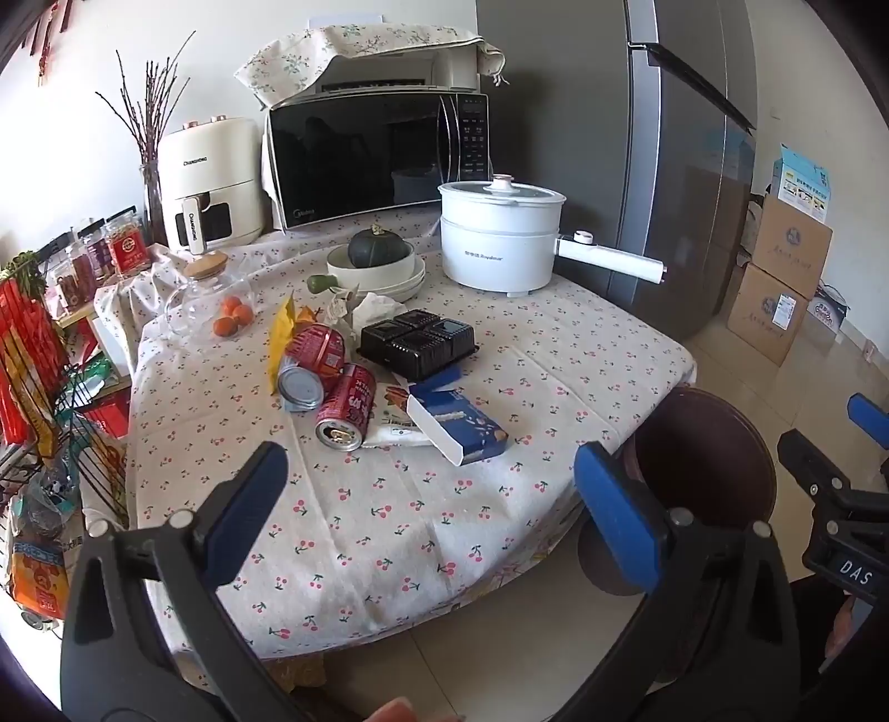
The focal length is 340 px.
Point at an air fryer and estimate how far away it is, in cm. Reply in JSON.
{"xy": [211, 184], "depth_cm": 52.0}
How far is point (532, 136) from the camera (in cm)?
72.2
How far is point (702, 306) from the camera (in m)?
0.890
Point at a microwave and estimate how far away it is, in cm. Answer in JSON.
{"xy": [378, 159], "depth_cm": 58.2}
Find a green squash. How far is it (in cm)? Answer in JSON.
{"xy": [378, 261], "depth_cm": 53.4}
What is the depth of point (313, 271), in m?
0.664
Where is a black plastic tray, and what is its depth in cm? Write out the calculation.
Location: (420, 336)
Edge pixels: (372, 361), (471, 326)
Apparent size = √((471 - 372)² + (361 - 326)²) = 105 px
True size ≈ 12.5 cm
Distance = focal length · true size / apparent size = 340 · 12.5 / 105 = 40.5 cm
